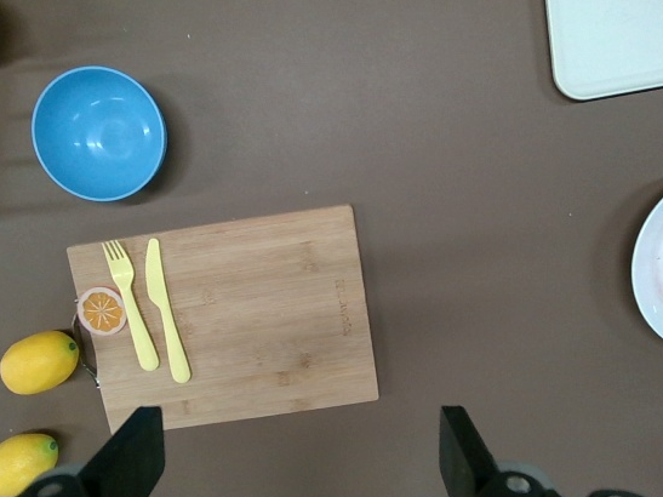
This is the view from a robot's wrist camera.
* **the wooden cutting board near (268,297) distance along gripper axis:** 37.7 cm
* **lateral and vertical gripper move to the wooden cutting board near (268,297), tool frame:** 6.4 cm left, 3.8 cm down
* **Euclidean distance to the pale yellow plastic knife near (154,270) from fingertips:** 41.8 cm
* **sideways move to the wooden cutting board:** 6.4 cm left
